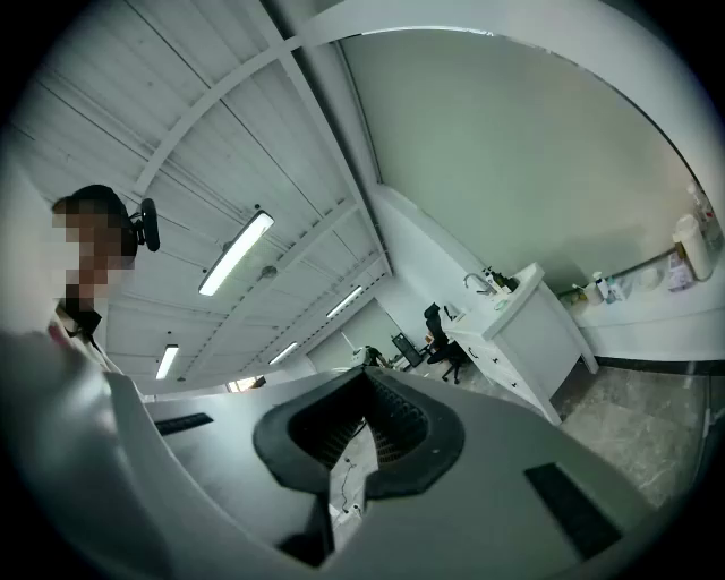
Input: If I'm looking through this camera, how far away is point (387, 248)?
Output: About 3.62 m
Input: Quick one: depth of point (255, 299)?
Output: About 2.28 m
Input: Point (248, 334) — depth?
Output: About 3.09 m
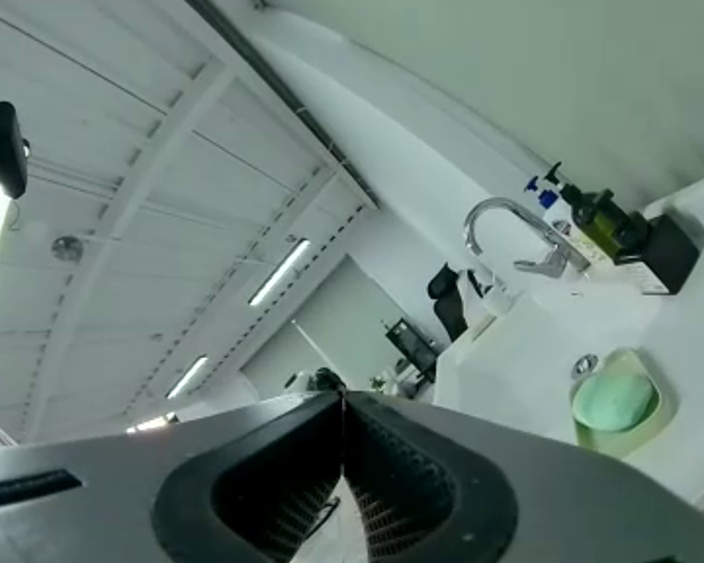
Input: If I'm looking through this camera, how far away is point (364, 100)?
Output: About 0.94 m
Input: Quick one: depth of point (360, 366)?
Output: About 4.59 m
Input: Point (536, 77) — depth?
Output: About 0.49 m
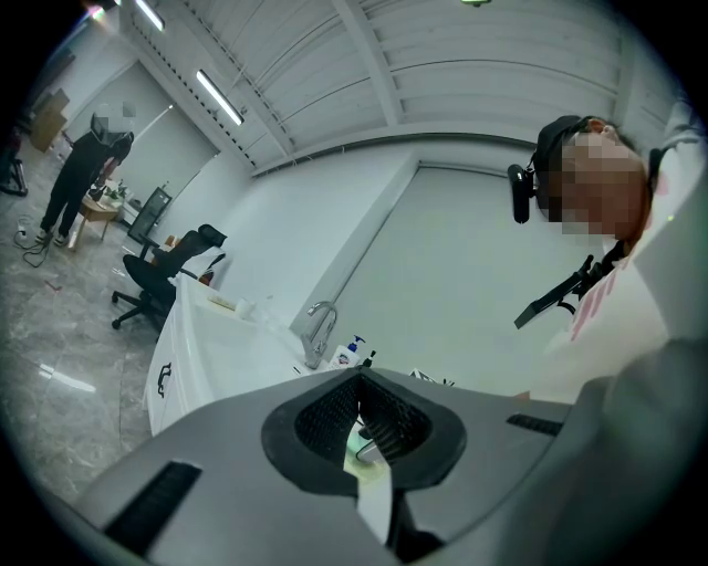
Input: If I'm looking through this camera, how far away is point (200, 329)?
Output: About 0.43 m
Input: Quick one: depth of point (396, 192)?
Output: About 1.15 m
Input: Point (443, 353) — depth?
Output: About 0.65 m
